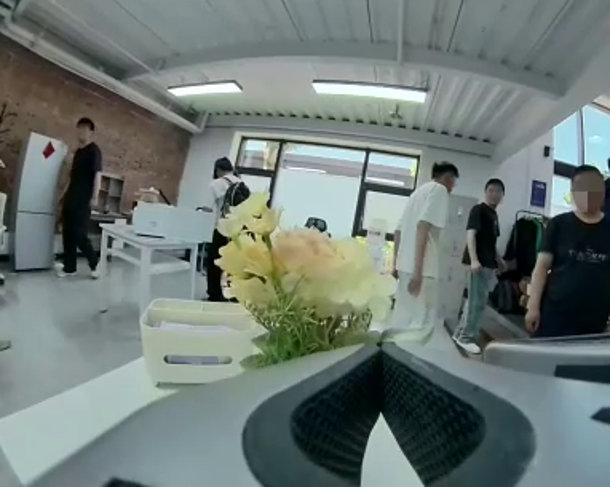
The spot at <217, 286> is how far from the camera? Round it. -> The spot at <217, 286> is at a depth of 8 ft.
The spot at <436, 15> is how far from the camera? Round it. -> The spot at <436, 15> is at a depth of 4 ft.
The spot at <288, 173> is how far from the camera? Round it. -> The spot at <288, 173> is at a depth of 14 ft.
